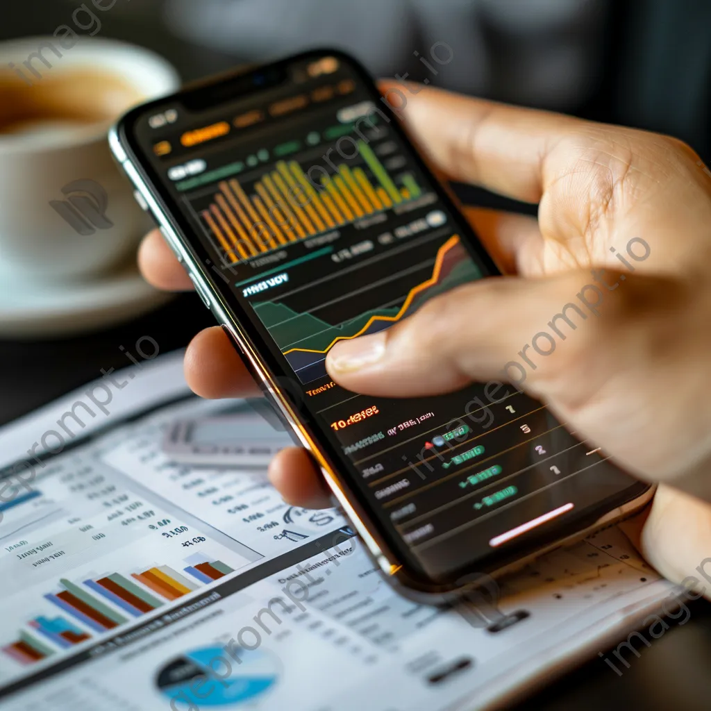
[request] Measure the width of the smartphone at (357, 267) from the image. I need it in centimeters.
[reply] The smartphone at (357, 267): about 6.0cm.
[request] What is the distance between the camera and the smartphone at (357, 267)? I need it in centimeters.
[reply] Roughly 28.8cm from the viewpoint.
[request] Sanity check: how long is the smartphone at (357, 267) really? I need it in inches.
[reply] 5.2in.
